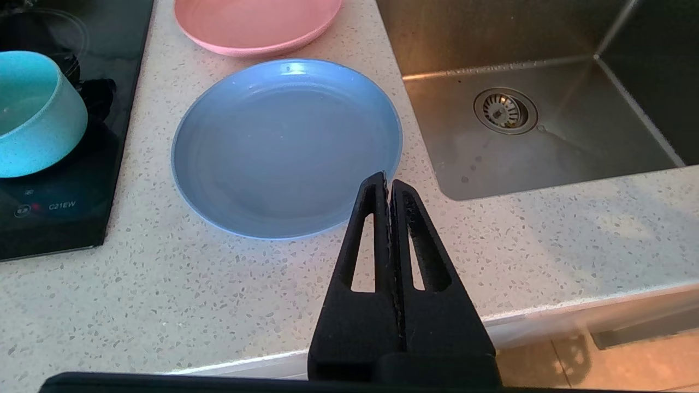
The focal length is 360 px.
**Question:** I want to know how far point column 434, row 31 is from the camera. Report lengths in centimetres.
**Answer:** 61.1 cm

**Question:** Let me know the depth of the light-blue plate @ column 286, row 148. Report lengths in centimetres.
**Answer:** 32.6 cm

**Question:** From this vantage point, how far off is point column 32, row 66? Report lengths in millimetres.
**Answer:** 314 mm

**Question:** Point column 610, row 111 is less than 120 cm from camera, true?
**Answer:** yes

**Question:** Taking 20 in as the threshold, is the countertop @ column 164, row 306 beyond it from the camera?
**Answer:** no

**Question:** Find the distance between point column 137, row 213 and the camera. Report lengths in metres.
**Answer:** 0.293 m

